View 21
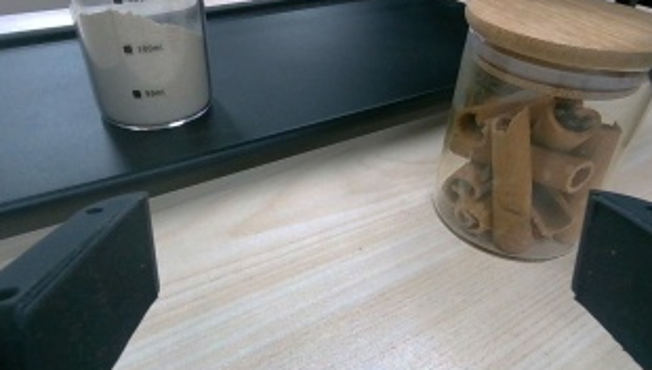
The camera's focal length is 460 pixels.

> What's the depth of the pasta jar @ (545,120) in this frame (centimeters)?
14 cm.
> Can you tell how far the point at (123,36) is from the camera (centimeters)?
19 cm.
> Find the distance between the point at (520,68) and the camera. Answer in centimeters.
13 cm.
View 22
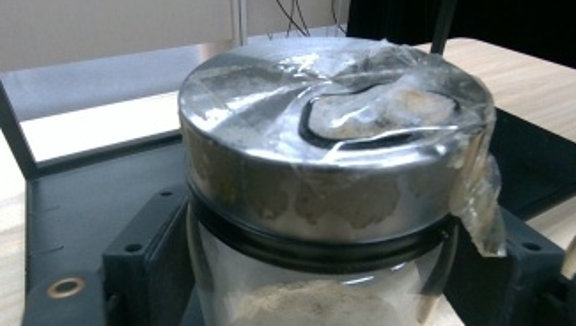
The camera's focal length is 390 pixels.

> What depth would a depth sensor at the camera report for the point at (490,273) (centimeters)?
7 cm.
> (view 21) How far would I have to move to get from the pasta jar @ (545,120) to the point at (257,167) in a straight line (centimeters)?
13 cm.
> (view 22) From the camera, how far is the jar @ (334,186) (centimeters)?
5 cm.
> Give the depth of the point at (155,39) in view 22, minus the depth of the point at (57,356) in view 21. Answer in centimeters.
130 cm.
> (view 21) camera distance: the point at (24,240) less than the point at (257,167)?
Yep.
